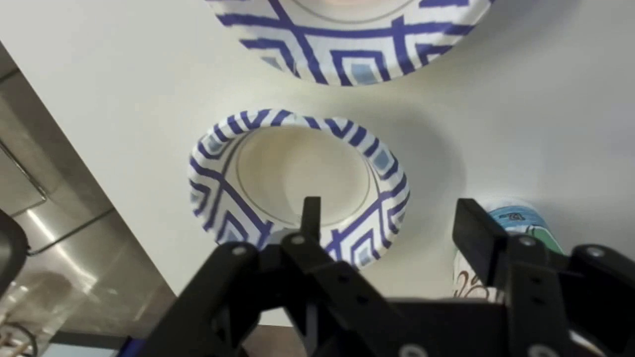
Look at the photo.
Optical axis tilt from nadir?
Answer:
39 degrees
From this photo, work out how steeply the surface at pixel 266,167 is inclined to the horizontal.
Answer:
23 degrees
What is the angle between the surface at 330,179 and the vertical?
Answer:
89 degrees
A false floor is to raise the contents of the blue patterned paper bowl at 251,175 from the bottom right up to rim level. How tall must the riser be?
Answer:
5 centimetres
